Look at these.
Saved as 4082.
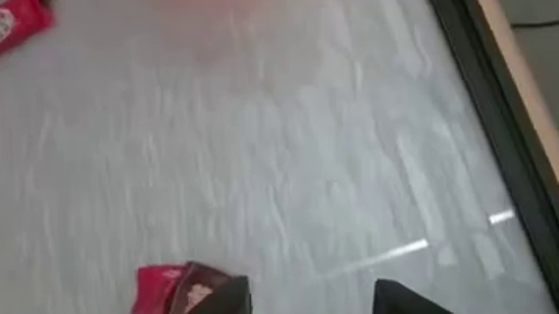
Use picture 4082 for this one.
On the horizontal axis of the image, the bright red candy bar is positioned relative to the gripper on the left.
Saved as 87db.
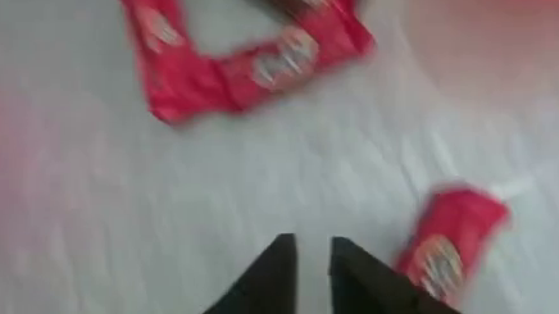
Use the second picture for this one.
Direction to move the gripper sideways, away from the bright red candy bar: left.
